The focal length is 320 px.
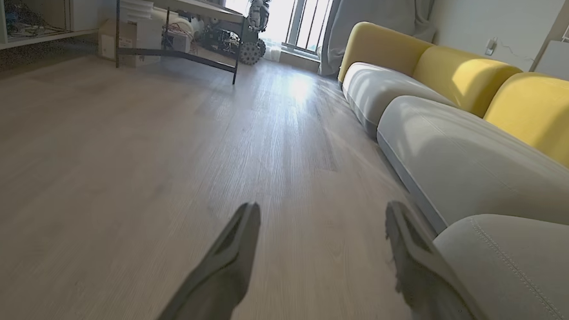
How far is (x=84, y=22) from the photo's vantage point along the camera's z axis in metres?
1.902

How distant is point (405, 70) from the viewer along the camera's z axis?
9.225 feet

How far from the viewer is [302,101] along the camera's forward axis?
2380 mm

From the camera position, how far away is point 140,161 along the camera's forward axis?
1152 mm

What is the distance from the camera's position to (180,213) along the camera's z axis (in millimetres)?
937

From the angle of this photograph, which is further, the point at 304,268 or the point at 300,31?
the point at 300,31

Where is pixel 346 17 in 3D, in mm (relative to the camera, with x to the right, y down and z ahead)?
(674, -1568, 3471)

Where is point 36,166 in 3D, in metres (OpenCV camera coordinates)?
(-0.719, 0.021, 1.011)

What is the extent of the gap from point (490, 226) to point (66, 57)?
2329mm

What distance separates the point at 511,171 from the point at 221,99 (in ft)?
5.236

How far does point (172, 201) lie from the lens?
98.7cm

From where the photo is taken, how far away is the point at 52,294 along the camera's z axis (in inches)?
25.28

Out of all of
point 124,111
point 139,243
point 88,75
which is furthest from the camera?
point 88,75

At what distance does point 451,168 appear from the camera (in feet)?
3.337

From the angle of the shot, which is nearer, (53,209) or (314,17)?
(53,209)

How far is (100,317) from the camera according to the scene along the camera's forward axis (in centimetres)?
61.7

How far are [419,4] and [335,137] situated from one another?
2.505 metres

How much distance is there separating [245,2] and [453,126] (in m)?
2.912

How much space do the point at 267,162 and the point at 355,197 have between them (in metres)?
0.390

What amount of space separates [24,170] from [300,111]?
148.3cm

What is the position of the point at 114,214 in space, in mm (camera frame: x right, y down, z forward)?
(-440, 144, 886)

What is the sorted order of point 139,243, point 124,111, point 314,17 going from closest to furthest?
point 139,243 → point 124,111 → point 314,17

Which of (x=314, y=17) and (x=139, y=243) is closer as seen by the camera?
(x=139, y=243)
